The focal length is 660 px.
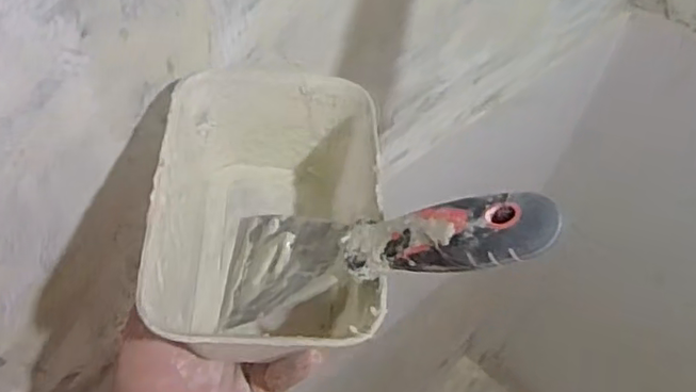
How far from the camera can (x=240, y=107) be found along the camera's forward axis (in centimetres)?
41.8

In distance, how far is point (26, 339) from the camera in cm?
46.4

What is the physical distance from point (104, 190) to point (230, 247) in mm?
94

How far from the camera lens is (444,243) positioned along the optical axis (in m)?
0.290

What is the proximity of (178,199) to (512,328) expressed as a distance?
1.507 metres

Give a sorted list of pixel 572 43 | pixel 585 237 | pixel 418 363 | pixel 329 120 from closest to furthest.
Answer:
pixel 329 120, pixel 572 43, pixel 585 237, pixel 418 363

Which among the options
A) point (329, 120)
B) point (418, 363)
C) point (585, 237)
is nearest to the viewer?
point (329, 120)

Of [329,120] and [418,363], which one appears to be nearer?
[329,120]

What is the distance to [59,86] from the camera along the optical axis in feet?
1.161

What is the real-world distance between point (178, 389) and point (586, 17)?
2.572 feet

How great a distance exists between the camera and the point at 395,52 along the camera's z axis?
1.945ft

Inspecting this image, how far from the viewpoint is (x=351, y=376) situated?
1.711 meters

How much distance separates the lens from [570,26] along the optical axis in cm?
88.9

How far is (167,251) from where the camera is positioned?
0.346m

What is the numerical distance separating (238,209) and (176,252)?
7.6 cm

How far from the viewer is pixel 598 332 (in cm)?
159.6

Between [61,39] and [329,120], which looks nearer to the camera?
[61,39]

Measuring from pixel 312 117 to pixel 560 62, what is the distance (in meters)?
0.627

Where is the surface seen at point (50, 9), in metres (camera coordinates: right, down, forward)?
(-0.145, -0.091, 0.322)

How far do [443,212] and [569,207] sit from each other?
55.78 inches

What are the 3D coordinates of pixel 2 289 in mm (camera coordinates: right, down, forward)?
(-219, 59, 418)

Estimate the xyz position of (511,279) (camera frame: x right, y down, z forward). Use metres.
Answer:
(0.429, 0.220, 1.732)

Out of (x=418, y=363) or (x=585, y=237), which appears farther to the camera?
(x=418, y=363)
